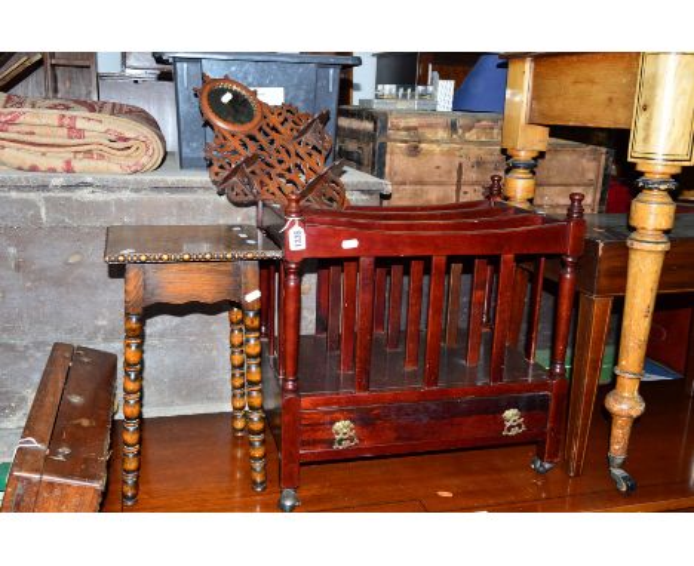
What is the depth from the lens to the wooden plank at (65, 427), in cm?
140.8
